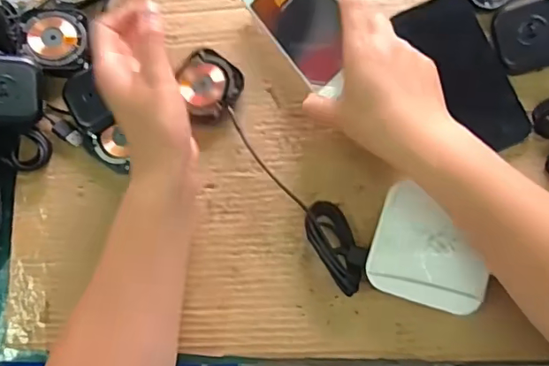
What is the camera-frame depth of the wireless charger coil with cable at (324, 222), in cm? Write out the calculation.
Opposite edges: (179, 65), (364, 275)
Physical size parallel to the image plane ≈ 23.1 cm
Size in the image = √((364 - 179)² + (275 - 65)²) = 280 px
Focal length ≈ 500 px
Distance from the camera = focal length × physical size / size in the image = 500 × 23.1 / 280 = 41.2 cm
